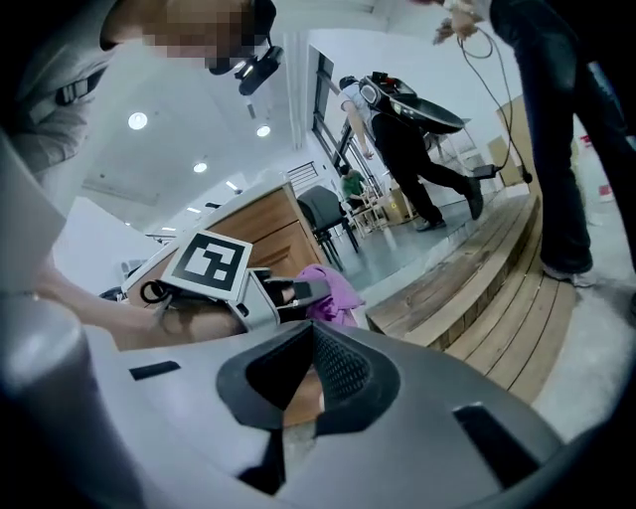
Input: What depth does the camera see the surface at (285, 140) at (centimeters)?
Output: In camera coordinates, the surface at (285, 140) has a depth of 541.5cm.
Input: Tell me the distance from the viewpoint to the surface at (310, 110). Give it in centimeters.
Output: The z-distance from the camera to the surface at (310, 110) is 414.2cm.
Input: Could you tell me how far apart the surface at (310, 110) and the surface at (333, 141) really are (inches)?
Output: In the real scene, the surface at (310, 110) and the surface at (333, 141) are separated by 58.9in, point to point.
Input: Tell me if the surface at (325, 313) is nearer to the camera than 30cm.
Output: Yes.
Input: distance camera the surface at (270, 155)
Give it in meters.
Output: The surface at (270, 155) is at a depth of 5.700m.
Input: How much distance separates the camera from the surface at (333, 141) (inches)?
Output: In camera coordinates, the surface at (333, 141) has a depth of 171.4in.
